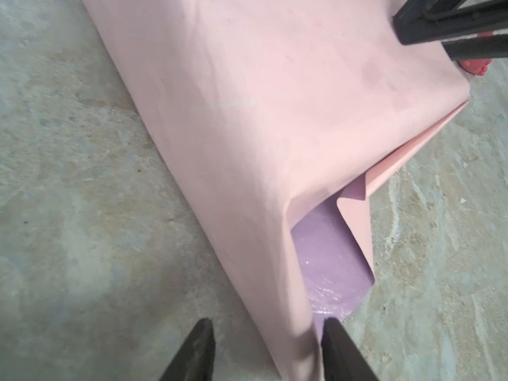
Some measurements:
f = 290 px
[request] Along the gripper's pointing direction, would the wrapping paper located at (242, 4) lie beyond a 120 mm advance?
[reply] no
[request] Per the end effector's camera, does it need to go up or down to point at the wrapping paper located at (242, 4)?
[reply] up
